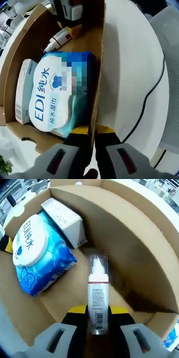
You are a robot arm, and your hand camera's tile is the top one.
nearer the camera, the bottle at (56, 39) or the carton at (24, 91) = The carton
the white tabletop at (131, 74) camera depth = 13.6 cm
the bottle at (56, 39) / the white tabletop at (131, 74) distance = 17.4 cm
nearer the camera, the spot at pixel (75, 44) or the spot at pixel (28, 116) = The spot at pixel (28, 116)
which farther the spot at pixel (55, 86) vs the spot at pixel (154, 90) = The spot at pixel (154, 90)
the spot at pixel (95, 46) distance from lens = 15.0 cm
